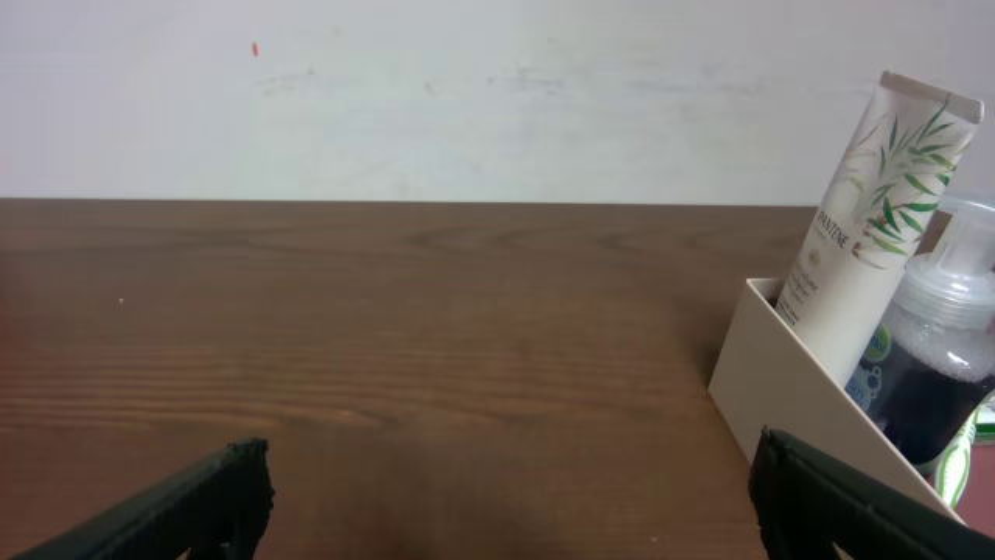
Question: In the tool frame, what is the left/right and up/down move toward the white tube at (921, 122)?
Answer: Slide 176 mm right and 40 mm up.

Question: How far ahead of the fingertips, in the direction they point, is the white tube?
Answer: 147 mm in the pointing direction.

